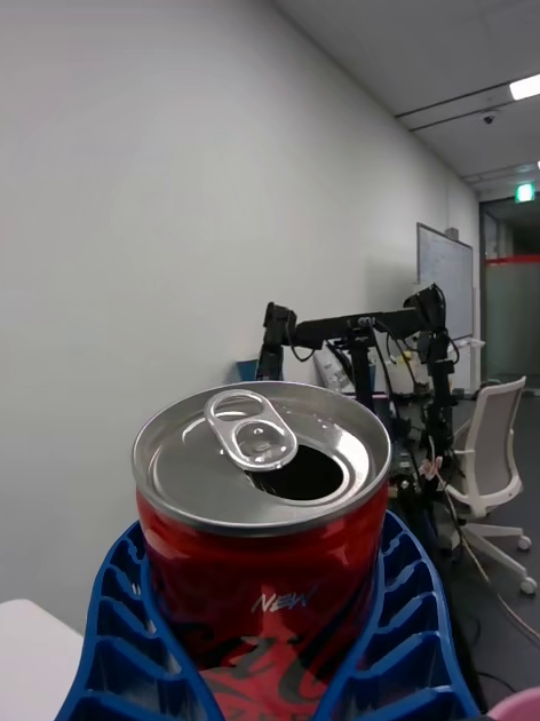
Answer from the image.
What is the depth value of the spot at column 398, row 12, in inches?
Approximately 101.2 in.

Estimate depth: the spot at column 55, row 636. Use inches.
The spot at column 55, row 636 sits about 24.6 in away.

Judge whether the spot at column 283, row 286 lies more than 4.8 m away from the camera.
no

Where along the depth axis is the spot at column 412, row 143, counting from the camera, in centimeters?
That's 396.1 cm.

